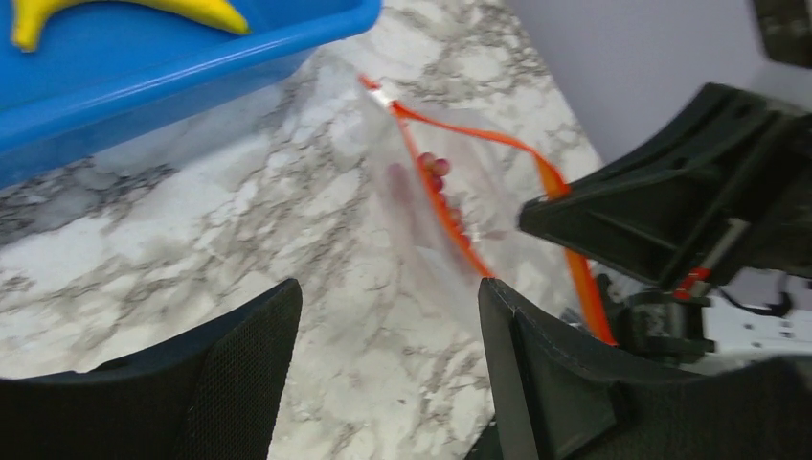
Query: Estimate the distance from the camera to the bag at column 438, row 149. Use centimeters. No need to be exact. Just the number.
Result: 49
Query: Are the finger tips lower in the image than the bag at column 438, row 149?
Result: yes
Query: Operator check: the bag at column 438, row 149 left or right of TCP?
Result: right
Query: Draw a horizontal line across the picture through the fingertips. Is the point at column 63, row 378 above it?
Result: no
